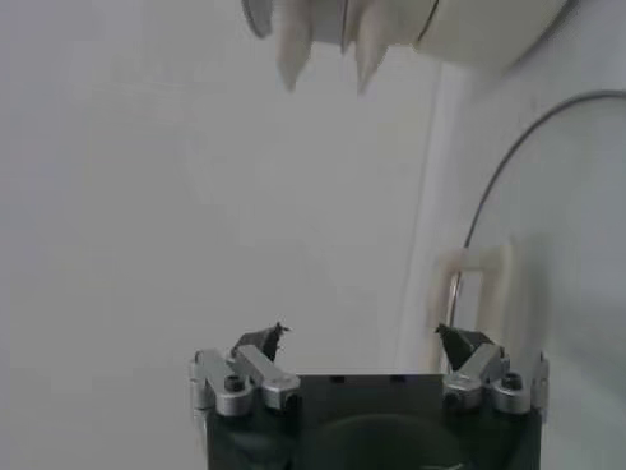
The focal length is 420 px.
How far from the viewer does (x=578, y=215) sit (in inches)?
9.51

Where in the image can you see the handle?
[483, 300]

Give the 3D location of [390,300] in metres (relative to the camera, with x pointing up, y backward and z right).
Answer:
(-0.098, -0.619, 0.116)

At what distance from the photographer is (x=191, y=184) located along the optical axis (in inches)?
23.78

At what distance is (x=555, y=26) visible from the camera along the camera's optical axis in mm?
288

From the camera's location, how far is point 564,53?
275mm

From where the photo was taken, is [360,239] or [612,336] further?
[360,239]

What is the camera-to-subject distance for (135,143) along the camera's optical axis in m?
0.602

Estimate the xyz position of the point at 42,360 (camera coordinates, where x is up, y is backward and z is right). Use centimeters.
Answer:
(-17.5, -60.4, -37.7)

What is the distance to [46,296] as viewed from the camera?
603 mm

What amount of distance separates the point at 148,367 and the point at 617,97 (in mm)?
617

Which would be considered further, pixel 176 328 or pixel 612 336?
pixel 176 328

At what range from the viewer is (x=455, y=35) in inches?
11.79

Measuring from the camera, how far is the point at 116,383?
1.992ft

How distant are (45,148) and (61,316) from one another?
0.233m

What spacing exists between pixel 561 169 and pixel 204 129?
47.5 centimetres

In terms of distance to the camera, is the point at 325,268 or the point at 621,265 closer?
the point at 621,265

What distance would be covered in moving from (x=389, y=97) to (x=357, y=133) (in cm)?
7.1
